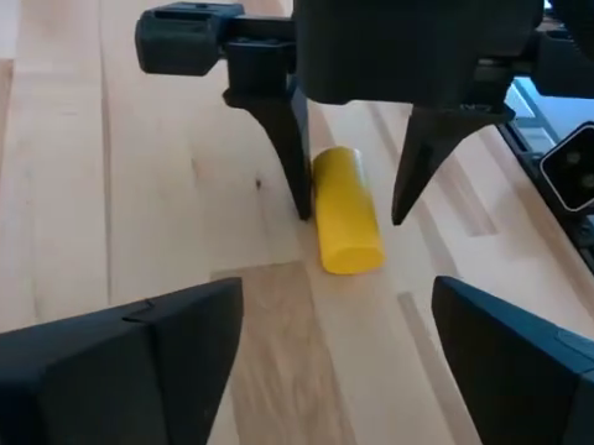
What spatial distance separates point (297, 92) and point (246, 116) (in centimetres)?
7.5

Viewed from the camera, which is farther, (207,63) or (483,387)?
(207,63)

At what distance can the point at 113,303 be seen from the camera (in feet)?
0.558

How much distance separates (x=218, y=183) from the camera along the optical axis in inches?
8.59

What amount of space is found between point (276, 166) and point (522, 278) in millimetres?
161

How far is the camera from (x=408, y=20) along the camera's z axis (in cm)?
9.7

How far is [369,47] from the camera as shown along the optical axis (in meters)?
0.103

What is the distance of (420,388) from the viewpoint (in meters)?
0.183

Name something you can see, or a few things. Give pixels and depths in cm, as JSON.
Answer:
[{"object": "cylinder", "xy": [345, 229], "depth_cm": 19.1}]

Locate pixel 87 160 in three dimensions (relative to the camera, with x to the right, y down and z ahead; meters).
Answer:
(-0.107, -0.032, 0.205)

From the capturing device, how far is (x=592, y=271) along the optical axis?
0.252 metres

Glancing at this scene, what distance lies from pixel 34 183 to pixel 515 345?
8.18 inches

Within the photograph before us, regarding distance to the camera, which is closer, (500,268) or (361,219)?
(361,219)

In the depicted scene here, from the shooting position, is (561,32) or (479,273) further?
(479,273)

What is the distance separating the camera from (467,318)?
0.087 metres

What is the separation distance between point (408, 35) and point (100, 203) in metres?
0.159

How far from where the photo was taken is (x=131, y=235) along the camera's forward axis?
189 mm

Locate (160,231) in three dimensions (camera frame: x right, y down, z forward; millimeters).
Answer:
(-66, 4, 194)
